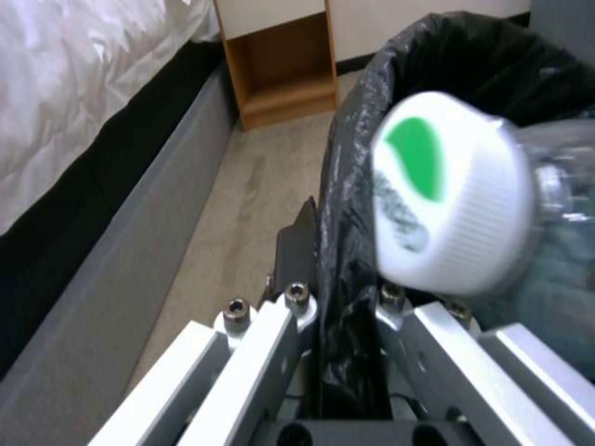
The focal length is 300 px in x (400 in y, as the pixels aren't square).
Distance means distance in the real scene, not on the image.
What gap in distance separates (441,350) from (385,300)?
0.023 meters

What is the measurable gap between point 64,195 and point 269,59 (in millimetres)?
1045

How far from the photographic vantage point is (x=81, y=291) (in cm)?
49.4

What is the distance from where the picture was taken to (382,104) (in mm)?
119

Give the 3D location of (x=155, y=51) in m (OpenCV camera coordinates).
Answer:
(-0.341, -0.308, 0.727)

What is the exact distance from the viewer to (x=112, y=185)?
0.614 m

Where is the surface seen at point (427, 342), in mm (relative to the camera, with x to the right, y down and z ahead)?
(34, 23, 77)

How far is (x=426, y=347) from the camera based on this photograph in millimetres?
78

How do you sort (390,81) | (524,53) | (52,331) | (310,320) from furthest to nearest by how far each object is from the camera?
(52,331)
(524,53)
(390,81)
(310,320)

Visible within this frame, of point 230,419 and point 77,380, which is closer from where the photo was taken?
point 230,419

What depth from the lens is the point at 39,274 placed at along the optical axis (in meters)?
0.451

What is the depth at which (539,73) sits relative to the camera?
0.511ft

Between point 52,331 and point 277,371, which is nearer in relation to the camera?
point 277,371

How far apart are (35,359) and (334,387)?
0.506m

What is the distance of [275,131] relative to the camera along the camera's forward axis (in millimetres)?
1189

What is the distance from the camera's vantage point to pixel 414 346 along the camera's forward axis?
0.273 feet

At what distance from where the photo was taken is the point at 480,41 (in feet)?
0.472

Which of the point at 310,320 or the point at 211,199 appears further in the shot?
the point at 211,199

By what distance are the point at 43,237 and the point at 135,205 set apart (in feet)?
0.646

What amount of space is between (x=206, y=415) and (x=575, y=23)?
141.0cm

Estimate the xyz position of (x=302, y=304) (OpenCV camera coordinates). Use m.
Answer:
(0.002, 0.019, 0.094)

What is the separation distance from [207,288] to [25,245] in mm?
345

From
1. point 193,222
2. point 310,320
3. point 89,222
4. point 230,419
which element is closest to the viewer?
point 230,419
